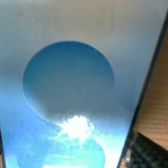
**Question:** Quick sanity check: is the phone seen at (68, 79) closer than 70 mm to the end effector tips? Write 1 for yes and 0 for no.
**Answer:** 1

